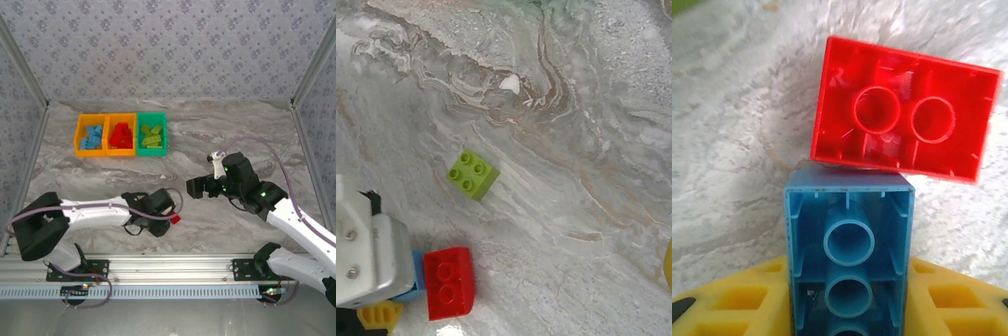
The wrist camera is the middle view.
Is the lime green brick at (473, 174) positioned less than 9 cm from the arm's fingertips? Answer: No.
